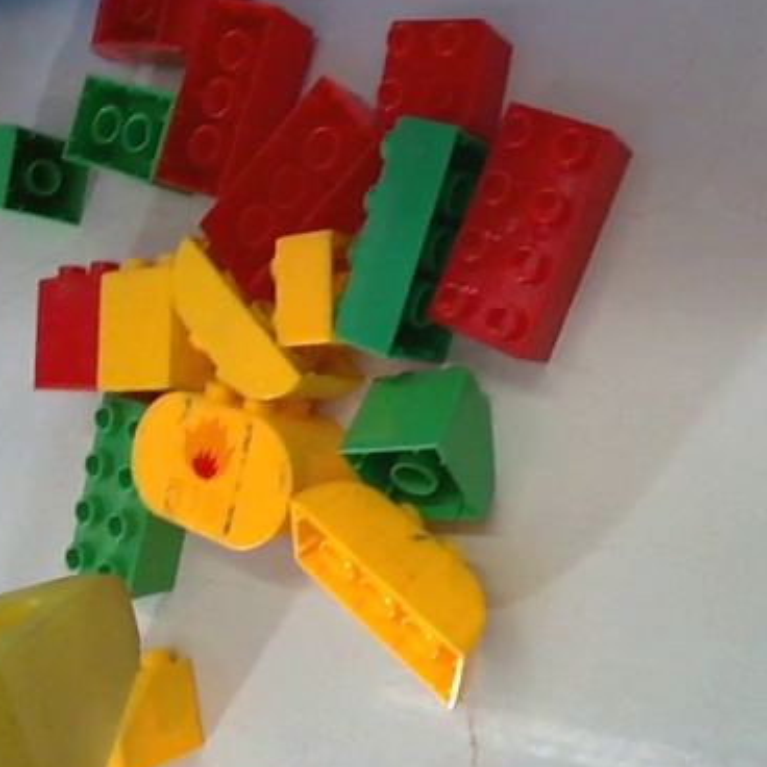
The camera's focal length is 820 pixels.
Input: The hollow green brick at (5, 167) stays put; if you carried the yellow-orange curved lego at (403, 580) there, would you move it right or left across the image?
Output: left
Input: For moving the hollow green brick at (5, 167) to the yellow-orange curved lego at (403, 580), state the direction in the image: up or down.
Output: down
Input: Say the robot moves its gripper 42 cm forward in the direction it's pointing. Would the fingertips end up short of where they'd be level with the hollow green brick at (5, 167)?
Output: no
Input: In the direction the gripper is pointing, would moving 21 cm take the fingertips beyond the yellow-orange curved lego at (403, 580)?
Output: yes
